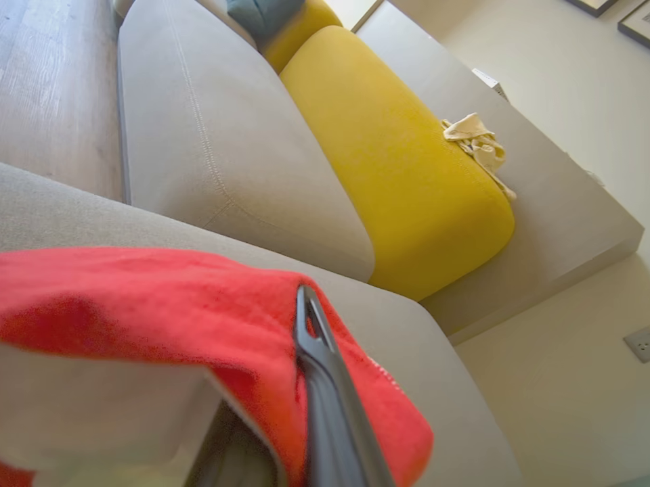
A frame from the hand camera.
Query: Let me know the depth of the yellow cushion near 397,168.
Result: ~96.4 centimetres
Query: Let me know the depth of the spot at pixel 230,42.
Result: ~105.9 centimetres
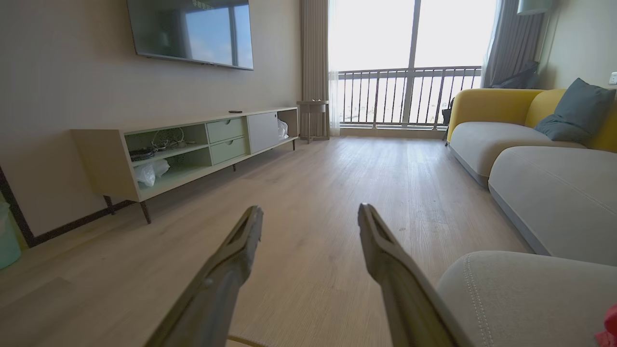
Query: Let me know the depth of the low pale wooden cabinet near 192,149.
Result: ~145.3 centimetres
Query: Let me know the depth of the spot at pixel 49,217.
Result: ~112.5 centimetres
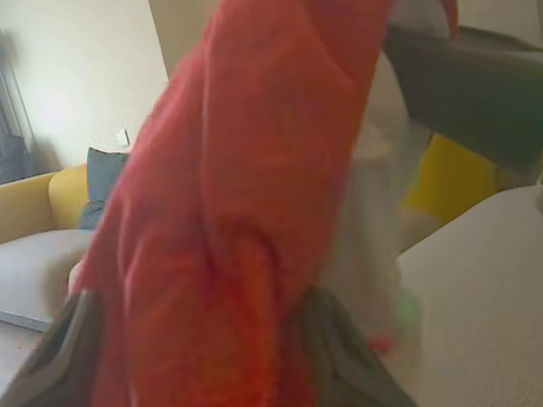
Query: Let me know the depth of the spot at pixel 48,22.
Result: ~285.1 centimetres
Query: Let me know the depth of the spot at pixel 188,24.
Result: ~245.5 centimetres
